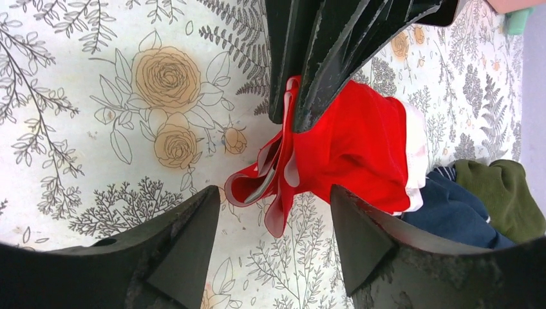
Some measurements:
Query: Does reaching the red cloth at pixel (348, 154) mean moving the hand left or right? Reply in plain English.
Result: In the photo, the red cloth at pixel (348, 154) is found to the right of the gripper.
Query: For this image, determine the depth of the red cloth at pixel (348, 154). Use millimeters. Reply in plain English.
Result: From where the picture was taken, the red cloth at pixel (348, 154) is about 179 mm away.
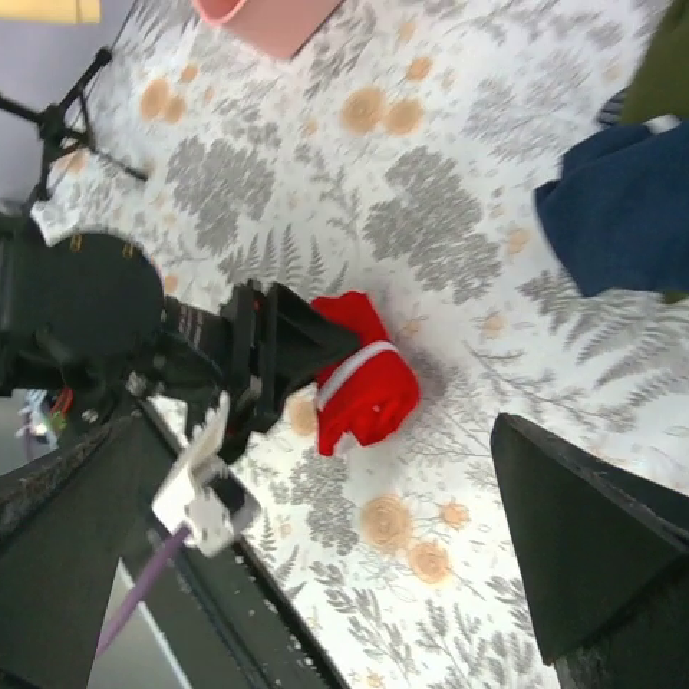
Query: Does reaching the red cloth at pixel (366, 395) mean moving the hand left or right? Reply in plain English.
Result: In the photo, the red cloth at pixel (366, 395) is found to the right of the gripper.
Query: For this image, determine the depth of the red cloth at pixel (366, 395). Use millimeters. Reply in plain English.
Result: From where the picture was taken, the red cloth at pixel (366, 395) is about 406 mm away.
